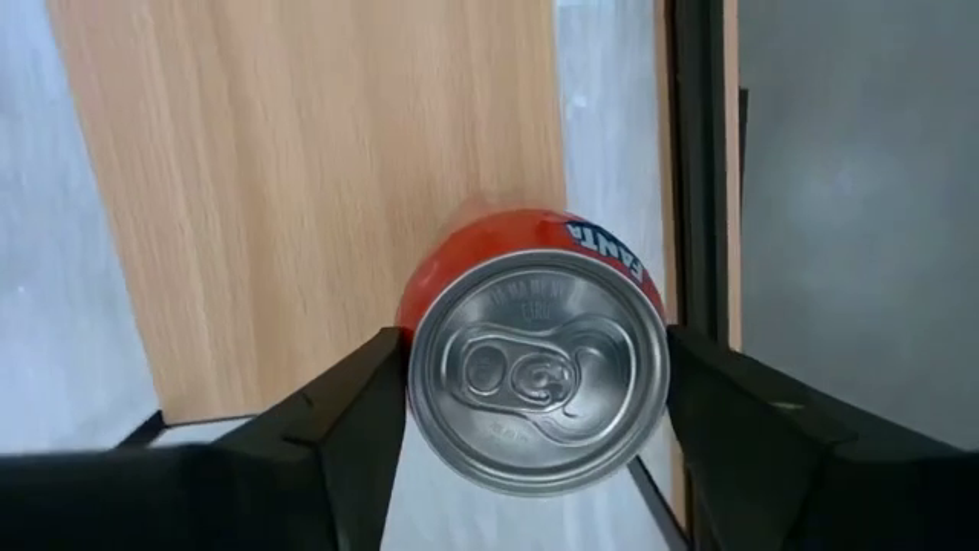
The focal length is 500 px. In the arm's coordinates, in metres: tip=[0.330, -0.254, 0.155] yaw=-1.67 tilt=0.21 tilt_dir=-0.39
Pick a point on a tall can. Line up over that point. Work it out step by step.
Tall can: at (531, 308)
Spot straight below the gripper: (537, 359)
Offset right in the image ≈ -0.002 m
Offset up in the image ≈ 0.014 m
Image right, in the arm's axes = (cos(yaw), sin(yaw)) = (cos(-1.67), sin(-1.67)) = (-0.099, -0.995)
Image up, in the arm's axes = (-sin(yaw), cos(yaw)) = (0.995, -0.099)
Move = offset right × image right + offset up × image up = -0.002 × (-0.099, -0.995) + 0.014 × (0.995, -0.099) = (0.014, 0.001) m
Target = tip + move = (0.330, -0.254) + (0.014, 0.001) = (0.344, -0.253) m
Length of the move = √(0.014² + 0.001²) = 0.014 m
Lined up already (within 0.02 m)? 0.014 < 0.02, so yes
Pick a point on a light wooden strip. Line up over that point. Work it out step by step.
Light wooden strip: at (300, 123)
Spot straight below the gripper: (537, 359)
Offset right in the image ≈ -0.082 m
Offset up in the image ≈ 0.065 m
Image right, in the arm's axes = (cos(yaw), sin(yaw)) = (cos(-1.67), sin(-1.67)) = (-0.099, -0.995)
Image up, in the arm's axes = (-sin(yaw), cos(yaw)) = (0.995, -0.099)
Move = offset right × image right + offset up × image up = -0.082 × (-0.099, -0.995) + 0.065 × (0.995, -0.099) = (0.073, 0.075) m
Target = tip + move = (0.330, -0.254) + (0.073, 0.075) = (0.403, -0.179) m
Length of the move = √(0.073² + 0.075²) = 0.105 m
Lined up already (within 0.02 m)? 0.105 ≥ 0.02, so no
